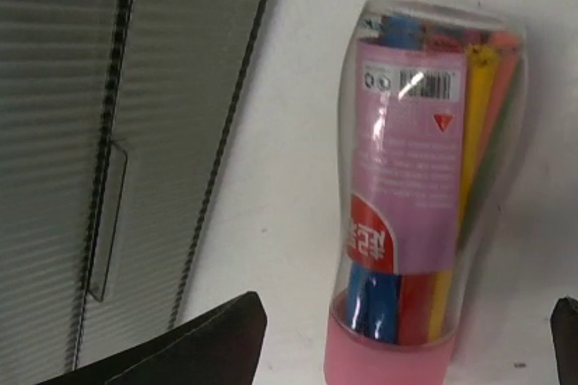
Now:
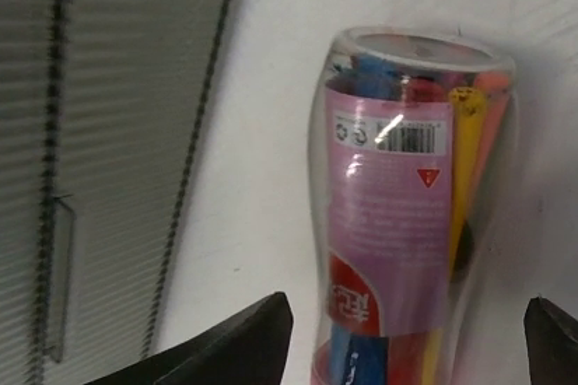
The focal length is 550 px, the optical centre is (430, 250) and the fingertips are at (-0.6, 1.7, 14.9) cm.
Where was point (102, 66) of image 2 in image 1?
[161, 20]
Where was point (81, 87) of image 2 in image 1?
[142, 37]
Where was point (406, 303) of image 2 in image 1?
[418, 243]
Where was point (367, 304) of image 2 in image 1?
[383, 242]
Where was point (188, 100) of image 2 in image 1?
[232, 61]
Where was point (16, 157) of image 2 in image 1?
[82, 96]
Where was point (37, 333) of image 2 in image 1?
[83, 271]
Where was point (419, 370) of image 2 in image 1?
[428, 309]
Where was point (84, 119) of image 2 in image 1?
[142, 68]
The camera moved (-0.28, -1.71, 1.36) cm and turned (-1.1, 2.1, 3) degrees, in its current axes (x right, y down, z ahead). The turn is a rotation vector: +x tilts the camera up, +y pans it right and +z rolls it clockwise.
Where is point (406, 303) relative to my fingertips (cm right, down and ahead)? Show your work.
Match in image 1: (418, 243)
Lens distortion: small
Without the rotation = (418, 243) rotated by (1.1, -2.1, -3) degrees = (397, 234)
Shift in y = 234 - 303 = -69 px
Pixels from centre = 234 - 250 = -16 px
Depth = (focal length × move down - pixels from centre × move ahead) / shift = (550 × (-1.71) - (-16) × 1.36) / (-69) = (-940.5 - (-21.76)) / (-69) = -918.74 / (-69) = 13.3 cm
Right of the camera = (x - centre x) × depth / focal length = (406 - 430) × 13.3 / 550 = -0.6 cm
Down from the camera = (y - centre y) × depth / focal length = (303 - 250) × 13.3 / 550 = 1.3 cm
Offset = (right, down, depth) - fingertips = (-0.6, 1.3, 13.3) - (-0.6, 1.7, 14.9) = (0.0, -0.4, -1.6) cm
Between the fingers? maybe
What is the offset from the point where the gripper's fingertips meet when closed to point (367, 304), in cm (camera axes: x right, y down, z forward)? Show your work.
Match in image 1: (383, 242)
Lens distortion: small
Without the rotation = (383, 242) rotated by (1.1, -2.1, -3) degrees = (362, 234)
Shift in y = 234 - 304 = -70 px
Pixels from centre = 234 - 250 = -16 px
Depth = (focal length × move down - pixels from centre × move ahead) / shift = (550 × (-1.71) - (-16) × 1.36) / (-70) = (-940.5 - (-21.76)) / (-70) = -918.74 / (-70) = 13.1 cm
Right of the camera = (x - centre x) × depth / focal length = (367 - 430) × 13.1 / 550 = -1.5 cm
Down from the camera = (y - centre y) × depth / focal length = (304 - 250) × 13.1 / 550 = 1.3 cm
Offset = (right, down, depth) - fingertips = (-1.5, 1.3, 13.1) - (-0.6, 1.7, 14.9) = (-0.9, -0.4, -1.8) cm
Between the fingers? maybe
